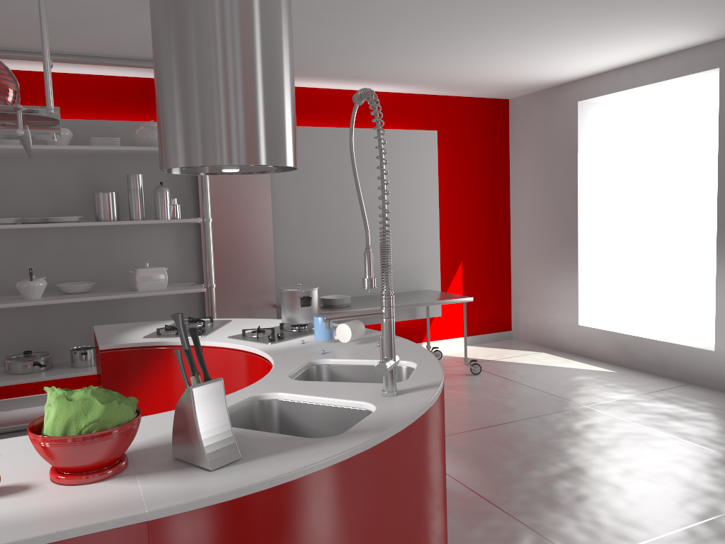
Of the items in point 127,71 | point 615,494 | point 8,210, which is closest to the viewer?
point 615,494

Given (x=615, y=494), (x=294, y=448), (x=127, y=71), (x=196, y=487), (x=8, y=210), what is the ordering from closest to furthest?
(x=196, y=487), (x=294, y=448), (x=615, y=494), (x=8, y=210), (x=127, y=71)

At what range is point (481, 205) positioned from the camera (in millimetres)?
6664

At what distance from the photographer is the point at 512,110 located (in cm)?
669

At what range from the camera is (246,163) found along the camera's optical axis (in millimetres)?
2710

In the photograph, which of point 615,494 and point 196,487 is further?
point 615,494

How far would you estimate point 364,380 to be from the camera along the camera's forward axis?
2.35 m

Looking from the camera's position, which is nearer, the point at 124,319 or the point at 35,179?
the point at 35,179

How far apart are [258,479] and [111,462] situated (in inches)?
12.8

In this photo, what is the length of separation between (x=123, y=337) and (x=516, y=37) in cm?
321

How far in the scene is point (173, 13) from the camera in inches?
105

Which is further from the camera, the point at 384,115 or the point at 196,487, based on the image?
the point at 384,115

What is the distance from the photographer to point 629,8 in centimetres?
378

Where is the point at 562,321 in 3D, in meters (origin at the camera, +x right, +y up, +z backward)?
(1.98, -0.49, -6.22)

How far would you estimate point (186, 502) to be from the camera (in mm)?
1210

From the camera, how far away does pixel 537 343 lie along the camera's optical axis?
6575mm

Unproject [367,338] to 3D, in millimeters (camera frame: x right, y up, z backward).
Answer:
(23, -292, -2736)

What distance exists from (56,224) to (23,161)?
0.76 meters

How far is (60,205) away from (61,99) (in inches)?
34.7

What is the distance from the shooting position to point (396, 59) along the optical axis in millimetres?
4818

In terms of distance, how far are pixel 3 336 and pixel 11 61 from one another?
198cm

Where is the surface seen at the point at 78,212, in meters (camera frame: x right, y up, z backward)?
(-2.14, 0.45, -4.73)

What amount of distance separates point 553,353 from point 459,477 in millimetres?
3148
